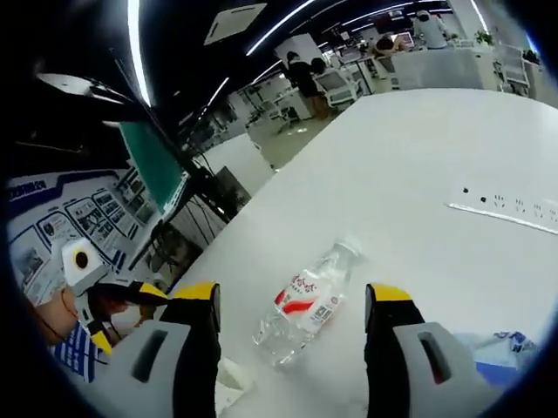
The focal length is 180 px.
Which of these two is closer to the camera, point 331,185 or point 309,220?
point 309,220

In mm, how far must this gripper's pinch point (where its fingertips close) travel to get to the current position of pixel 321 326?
87

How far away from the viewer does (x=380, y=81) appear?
134.05 inches

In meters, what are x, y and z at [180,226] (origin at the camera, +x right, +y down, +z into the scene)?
(-1.039, 0.227, 1.522)

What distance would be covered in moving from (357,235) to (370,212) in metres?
0.04

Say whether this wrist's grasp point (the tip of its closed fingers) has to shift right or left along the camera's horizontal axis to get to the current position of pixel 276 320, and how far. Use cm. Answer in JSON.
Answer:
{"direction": "left", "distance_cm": 2.3}

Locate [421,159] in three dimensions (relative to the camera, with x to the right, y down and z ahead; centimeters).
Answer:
(24.2, -7.9, 26.6)

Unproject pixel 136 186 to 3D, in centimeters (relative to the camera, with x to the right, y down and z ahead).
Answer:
(-346.5, -37.0, 309.1)

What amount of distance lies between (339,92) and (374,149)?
2303mm

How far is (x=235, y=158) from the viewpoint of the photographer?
1777mm

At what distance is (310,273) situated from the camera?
0.18 metres

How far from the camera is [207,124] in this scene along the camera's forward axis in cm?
414.8

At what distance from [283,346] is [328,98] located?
277.3cm

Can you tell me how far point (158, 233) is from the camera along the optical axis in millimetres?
350

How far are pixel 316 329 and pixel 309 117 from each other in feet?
13.17

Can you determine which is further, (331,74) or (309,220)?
(331,74)

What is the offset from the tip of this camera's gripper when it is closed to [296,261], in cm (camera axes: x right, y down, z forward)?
(0.1, 3.4, 14.2)

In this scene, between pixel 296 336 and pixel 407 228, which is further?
pixel 407 228

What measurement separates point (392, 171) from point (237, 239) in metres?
0.35

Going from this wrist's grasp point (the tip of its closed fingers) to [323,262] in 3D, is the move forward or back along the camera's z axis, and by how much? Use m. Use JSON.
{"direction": "forward", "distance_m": 0.060}

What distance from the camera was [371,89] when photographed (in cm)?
283.2

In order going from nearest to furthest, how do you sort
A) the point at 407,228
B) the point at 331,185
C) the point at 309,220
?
the point at 407,228 → the point at 309,220 → the point at 331,185

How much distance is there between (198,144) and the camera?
412.4 cm

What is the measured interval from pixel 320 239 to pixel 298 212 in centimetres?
9.0

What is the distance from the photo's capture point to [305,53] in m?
3.45

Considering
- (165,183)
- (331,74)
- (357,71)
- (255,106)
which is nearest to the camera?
(165,183)

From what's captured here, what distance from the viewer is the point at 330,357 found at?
0.14 meters
